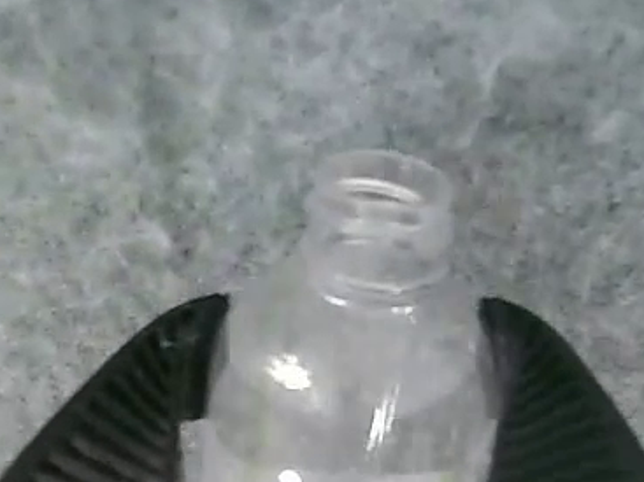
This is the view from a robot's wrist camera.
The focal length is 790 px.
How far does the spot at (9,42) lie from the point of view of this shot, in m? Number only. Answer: 0.119
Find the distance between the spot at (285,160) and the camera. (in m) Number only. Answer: 0.126
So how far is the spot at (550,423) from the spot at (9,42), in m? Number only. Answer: 0.094
